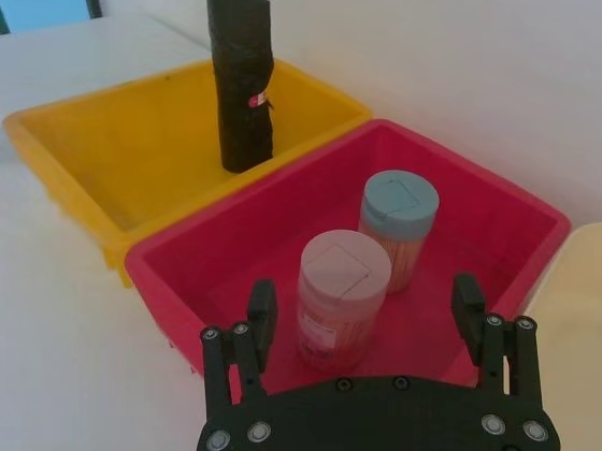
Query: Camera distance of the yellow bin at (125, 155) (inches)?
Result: 16.3 inches
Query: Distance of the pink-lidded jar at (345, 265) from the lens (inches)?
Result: 9.0 inches
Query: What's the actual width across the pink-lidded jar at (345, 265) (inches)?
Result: 1.7 inches
